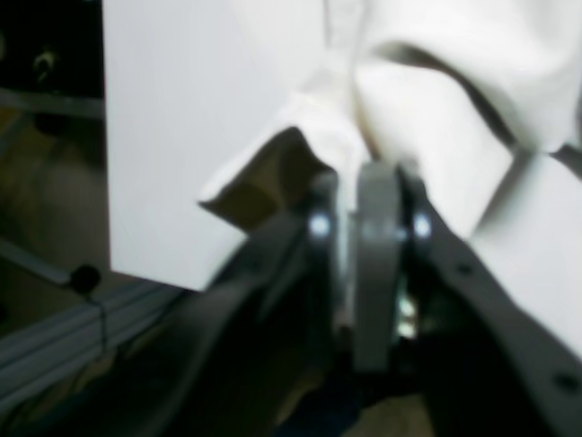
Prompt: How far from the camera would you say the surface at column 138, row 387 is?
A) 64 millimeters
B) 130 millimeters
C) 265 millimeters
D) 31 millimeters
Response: A) 64 millimeters

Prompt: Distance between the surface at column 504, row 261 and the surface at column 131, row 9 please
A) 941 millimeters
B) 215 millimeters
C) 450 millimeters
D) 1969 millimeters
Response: B) 215 millimeters

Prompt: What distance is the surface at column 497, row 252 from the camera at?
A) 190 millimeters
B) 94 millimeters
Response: A) 190 millimeters

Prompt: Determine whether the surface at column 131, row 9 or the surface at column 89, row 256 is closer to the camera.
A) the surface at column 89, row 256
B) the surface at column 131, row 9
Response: B) the surface at column 131, row 9

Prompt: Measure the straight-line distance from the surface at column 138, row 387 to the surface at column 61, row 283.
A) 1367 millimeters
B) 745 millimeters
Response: A) 1367 millimeters

